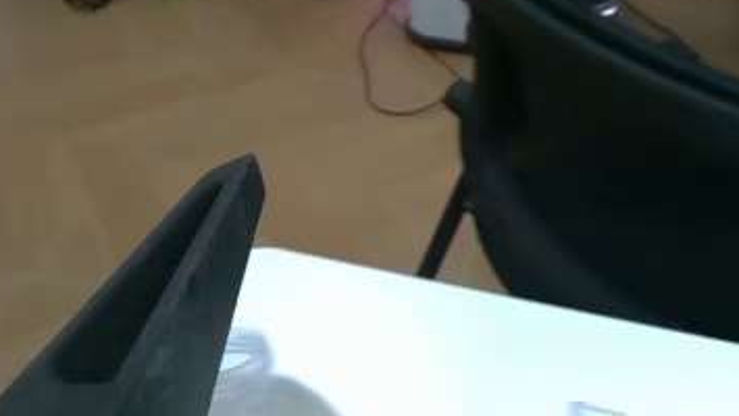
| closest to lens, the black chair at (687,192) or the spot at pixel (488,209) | the black chair at (687,192) |
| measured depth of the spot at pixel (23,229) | 1.43 meters |
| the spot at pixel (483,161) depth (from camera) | 0.69 meters |
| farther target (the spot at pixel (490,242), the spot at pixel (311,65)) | the spot at pixel (311,65) |
